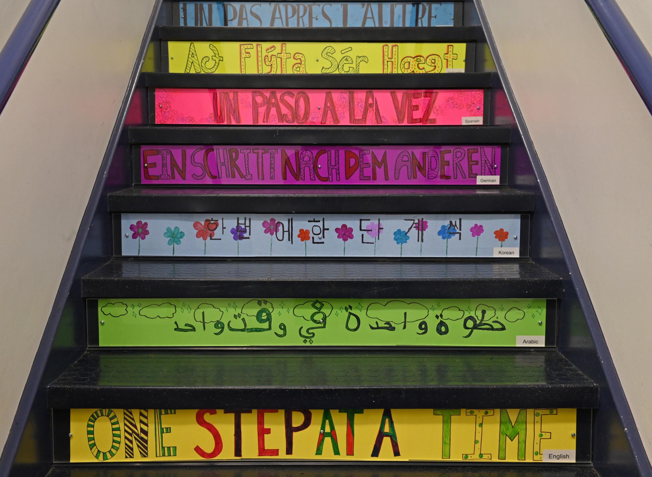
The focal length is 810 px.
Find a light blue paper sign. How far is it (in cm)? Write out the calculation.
Position in the image: (319, 235)
Opposite edges: (120, 235), (518, 235)
Size in pixels = 518 - 120 = 398 px
True size ~ 104.5 cm
Depth = focal length * true size / size in pixels = 810 * 104.5 / 398 = 212.7 cm
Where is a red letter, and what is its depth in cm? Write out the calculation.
Position in the image: (212, 432)
Opposite edges: (204, 409), (212, 458)
Size in pixels = sqrt((212 - 204)**2 + (458 - 409)**2) = 50 px
True size ~ 11.1 cm
Depth = focal length * true size / size in pixels = 810 * 11.1 / 50 = 179.8 cm
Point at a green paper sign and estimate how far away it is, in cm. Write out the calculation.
Position in the image: (319, 321)
Opposite edges: (97, 321), (551, 318)
Size in pixels = sqrt((551 - 97)**2 + (321 - 318)**2) = 454 px
True size ~ 109.6 cm
Depth = focal length * true size / size in pixels = 810 * 109.6 / 454 = 195.5 cm
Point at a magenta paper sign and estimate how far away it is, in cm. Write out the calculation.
Position in the image: (320, 166)
Opposite edges: (140, 163), (497, 166)
Size in pixels = sqrt((497 - 140)**2 + (166 - 163)**2) = 357 px
True size ~ 100.2 cm
Depth = focal length * true size / size in pixels = 810 * 100.2 / 357 = 227.3 cm
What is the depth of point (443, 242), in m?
2.129
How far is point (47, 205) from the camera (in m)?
1.813
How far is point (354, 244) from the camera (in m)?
2.132
